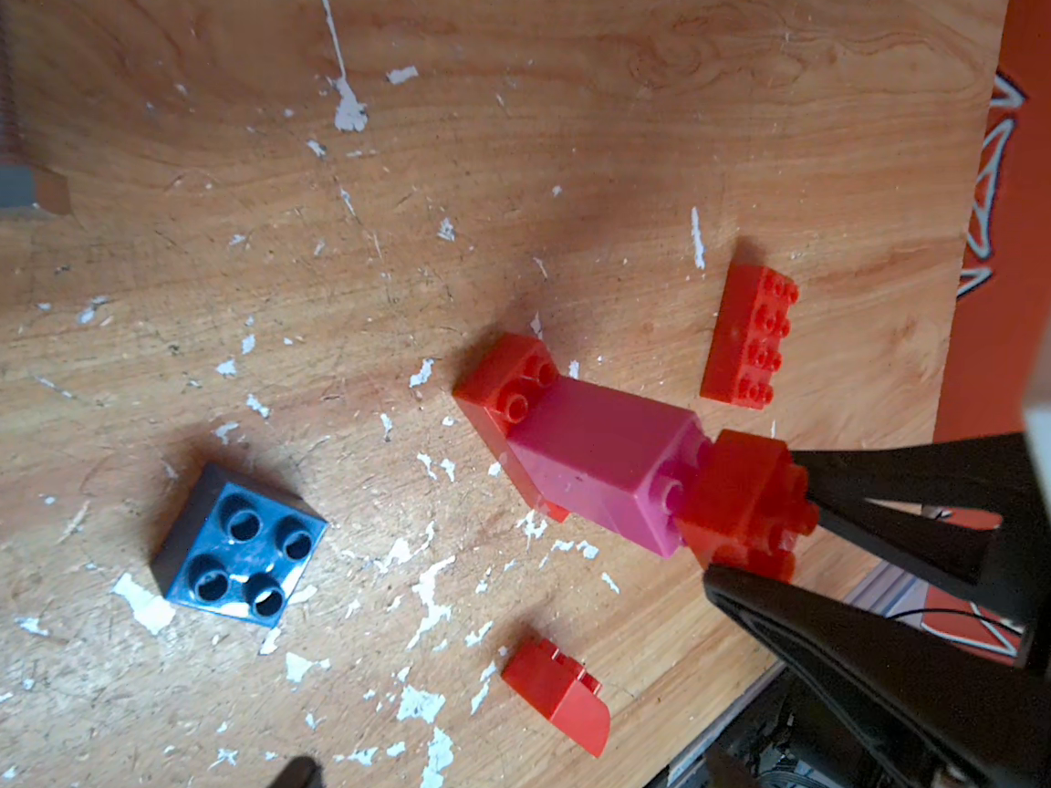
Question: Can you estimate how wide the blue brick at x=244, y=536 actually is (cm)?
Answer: approx. 3.5 cm

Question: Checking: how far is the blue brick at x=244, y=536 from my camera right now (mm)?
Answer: approx. 159 mm

